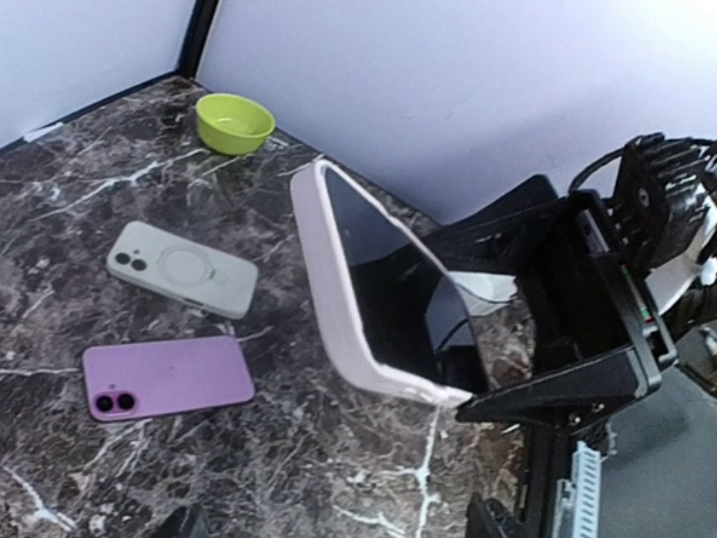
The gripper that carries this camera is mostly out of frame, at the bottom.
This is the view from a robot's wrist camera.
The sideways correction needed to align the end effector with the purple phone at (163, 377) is 14 centimetres left.
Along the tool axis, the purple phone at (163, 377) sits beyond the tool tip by 26 centimetres.
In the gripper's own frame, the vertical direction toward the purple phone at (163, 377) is down.
